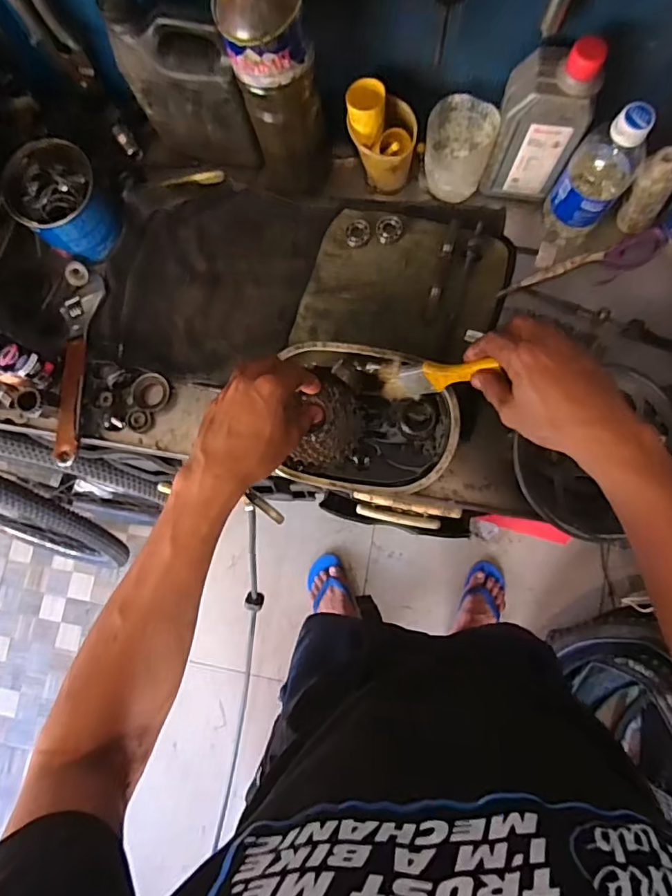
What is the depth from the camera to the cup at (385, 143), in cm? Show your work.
Edges: (358, 79), (401, 189)
Actual size parallel to the image plane: about 13.1 cm
Size in the image = sqrt((401 - 358)^2 + (189 - 79)^2) = 118 px
Focal length: about 530 px
Depth = focal length * actual size / size in the image = 530 * 13.1 / 118 = 58.8 cm
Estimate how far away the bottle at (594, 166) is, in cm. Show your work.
Edges: (647, 102), (562, 229)
Actual size parallel to the image plane: about 15.7 cm
Size in the image = sqrt((647 - 562)^2 + (229 - 102)^2) = 153 px
Depth = focal length * actual size / size in the image = 530 * 15.7 / 153 = 54.4 cm
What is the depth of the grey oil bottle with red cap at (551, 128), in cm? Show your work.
Edges: (578, 39), (531, 201)
Actual size parallel to the image plane: about 17.1 cm
Size in the image = sqrt((578 - 531)^2 + (201 - 39)^2) = 169 px
Depth = focal length * actual size / size in the image = 530 * 17.1 / 169 = 53.6 cm
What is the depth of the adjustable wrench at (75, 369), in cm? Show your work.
Edges: (91, 271), (56, 462)
Actual size parallel to the image plane: about 22.5 cm
Size in the image = sqrt((91 - 56)^2 + (462 - 271)^2) = 194 px
Depth = focal length * actual size / size in the image = 530 * 22.5 / 194 = 61.5 cm
